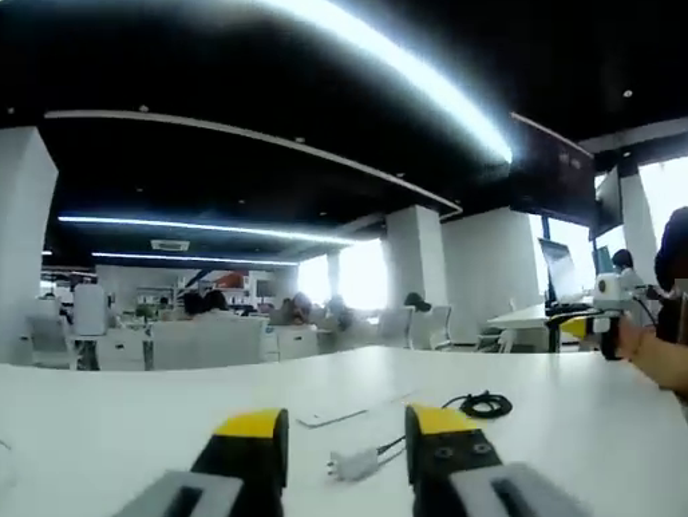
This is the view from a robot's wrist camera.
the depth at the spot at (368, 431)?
1.3 feet
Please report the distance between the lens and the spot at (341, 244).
19.7 feet
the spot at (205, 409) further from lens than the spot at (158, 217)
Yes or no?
no
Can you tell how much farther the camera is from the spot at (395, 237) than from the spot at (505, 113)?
9.6 feet
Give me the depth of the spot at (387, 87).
7.3 feet
